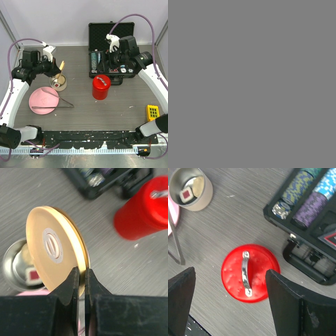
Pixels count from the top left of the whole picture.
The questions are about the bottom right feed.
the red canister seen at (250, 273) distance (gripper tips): 114mm.
